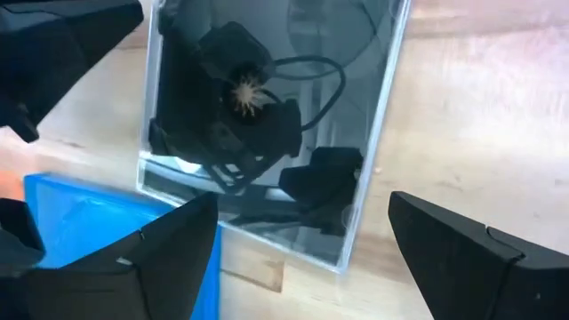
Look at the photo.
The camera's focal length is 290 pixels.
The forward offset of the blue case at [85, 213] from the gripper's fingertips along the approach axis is 3.1 inches.
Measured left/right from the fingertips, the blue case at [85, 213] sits 5.9 inches to the left.
